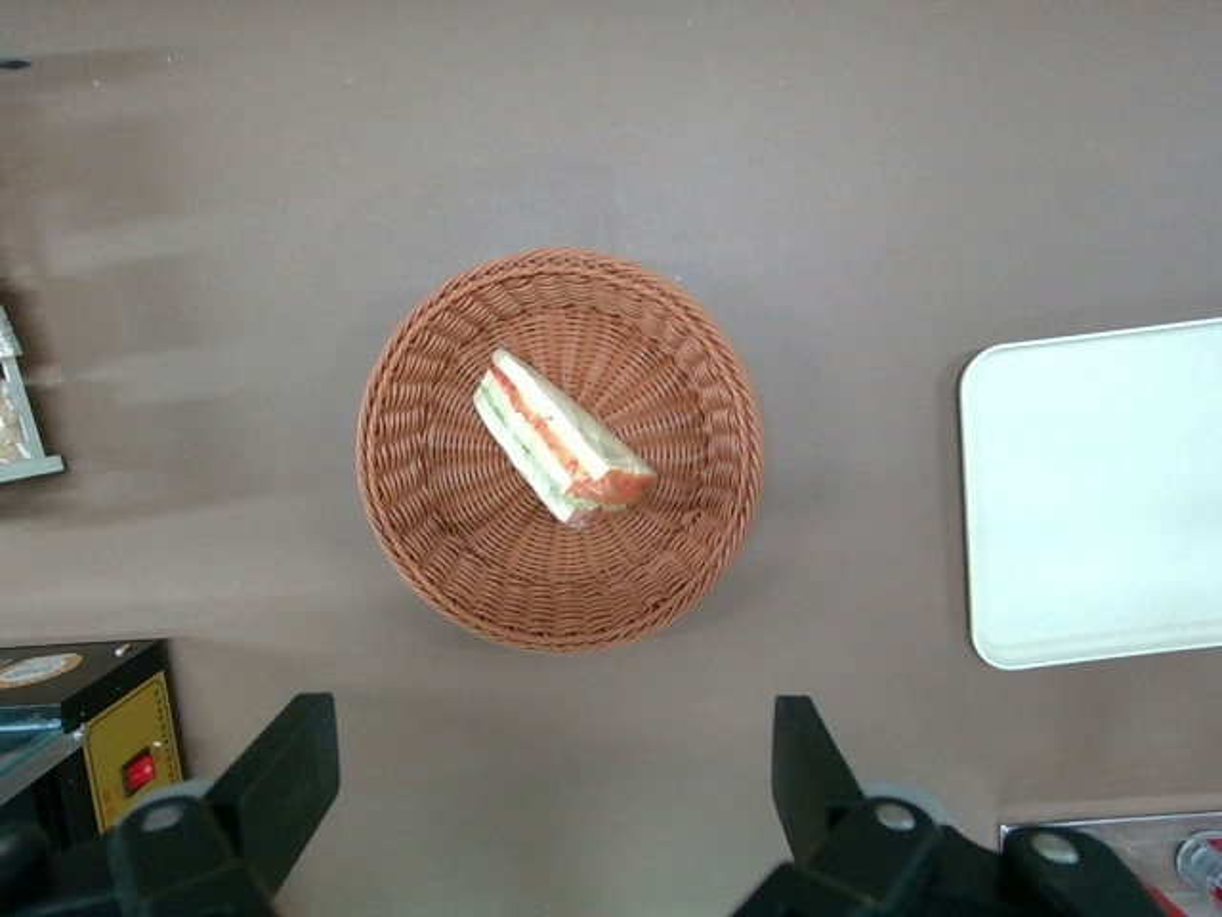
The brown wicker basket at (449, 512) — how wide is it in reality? 290 millimetres
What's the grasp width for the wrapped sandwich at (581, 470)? 62 millimetres
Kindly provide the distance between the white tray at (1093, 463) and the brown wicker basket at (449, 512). 512 millimetres
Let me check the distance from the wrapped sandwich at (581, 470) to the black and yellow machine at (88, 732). 400 millimetres
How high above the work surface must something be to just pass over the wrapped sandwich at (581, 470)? 131 millimetres
